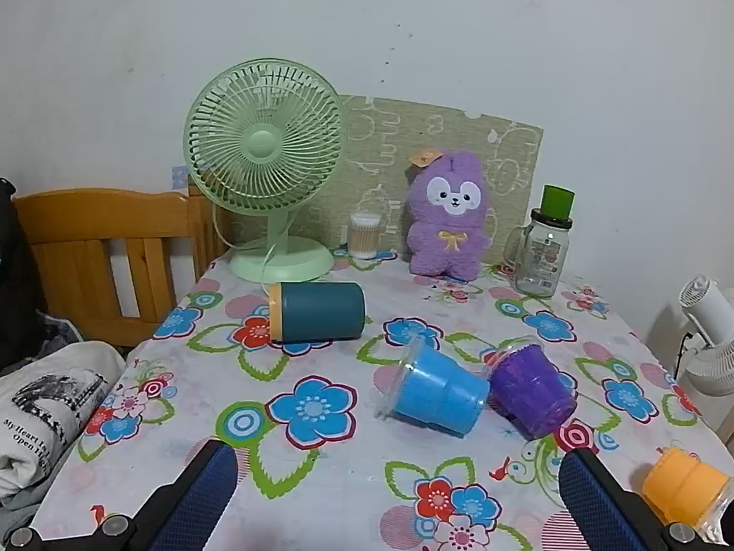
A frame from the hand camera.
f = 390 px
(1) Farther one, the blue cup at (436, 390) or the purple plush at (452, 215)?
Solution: purple plush
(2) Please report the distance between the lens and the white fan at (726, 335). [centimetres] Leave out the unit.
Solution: 63.6
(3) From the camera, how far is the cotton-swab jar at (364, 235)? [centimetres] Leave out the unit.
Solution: 66.6
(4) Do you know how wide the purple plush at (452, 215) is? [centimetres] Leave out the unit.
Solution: 13.2
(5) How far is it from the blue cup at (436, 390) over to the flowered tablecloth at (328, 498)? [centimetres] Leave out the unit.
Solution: 12.4
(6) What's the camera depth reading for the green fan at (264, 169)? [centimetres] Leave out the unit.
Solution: 44.2
